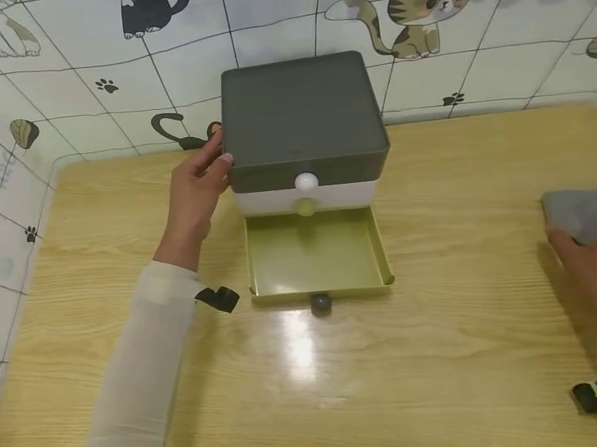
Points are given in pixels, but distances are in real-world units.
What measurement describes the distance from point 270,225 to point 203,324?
20.9cm

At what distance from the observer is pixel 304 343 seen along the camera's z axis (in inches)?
22.99

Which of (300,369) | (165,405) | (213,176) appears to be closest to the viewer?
(165,405)

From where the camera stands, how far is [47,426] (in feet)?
1.716

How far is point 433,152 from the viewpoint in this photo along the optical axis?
28.06 inches

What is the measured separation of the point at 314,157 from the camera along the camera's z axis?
0.481 m

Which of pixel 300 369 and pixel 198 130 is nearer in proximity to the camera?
pixel 300 369

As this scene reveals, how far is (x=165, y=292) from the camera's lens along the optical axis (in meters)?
0.409

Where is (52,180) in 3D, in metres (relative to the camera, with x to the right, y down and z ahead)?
(-0.484, -0.092, 0.690)

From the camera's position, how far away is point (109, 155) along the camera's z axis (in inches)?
28.51

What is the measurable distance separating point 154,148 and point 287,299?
1.358 ft

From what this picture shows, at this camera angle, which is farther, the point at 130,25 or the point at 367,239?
the point at 367,239

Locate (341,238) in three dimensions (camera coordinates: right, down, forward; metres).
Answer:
(0.067, 0.025, 0.657)

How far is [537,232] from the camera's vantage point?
65.6cm

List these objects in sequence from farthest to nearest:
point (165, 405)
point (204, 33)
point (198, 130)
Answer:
1. point (198, 130)
2. point (204, 33)
3. point (165, 405)

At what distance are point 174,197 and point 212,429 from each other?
35.0 centimetres

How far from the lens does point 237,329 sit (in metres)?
0.590

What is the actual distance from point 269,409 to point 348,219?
0.335 metres

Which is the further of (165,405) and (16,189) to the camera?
(16,189)

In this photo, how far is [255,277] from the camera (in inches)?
24.24

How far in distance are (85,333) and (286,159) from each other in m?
0.444

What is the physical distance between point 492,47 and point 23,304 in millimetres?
872

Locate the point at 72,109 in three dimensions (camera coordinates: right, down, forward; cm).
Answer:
(-37.4, -21.3, 58.2)
